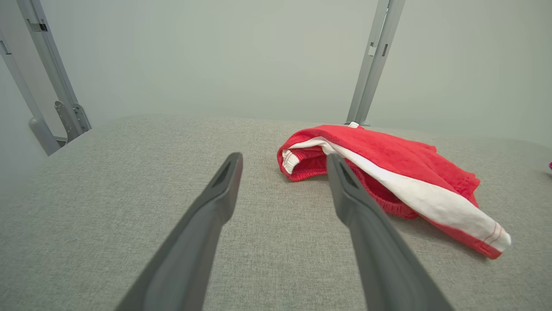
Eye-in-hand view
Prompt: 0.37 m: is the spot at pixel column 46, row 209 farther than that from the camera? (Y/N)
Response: N.

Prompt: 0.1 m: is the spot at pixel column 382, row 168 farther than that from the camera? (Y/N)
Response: Y.

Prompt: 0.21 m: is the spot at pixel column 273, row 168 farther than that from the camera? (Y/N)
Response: Y.

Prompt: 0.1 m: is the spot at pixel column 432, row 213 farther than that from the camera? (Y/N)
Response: Y.

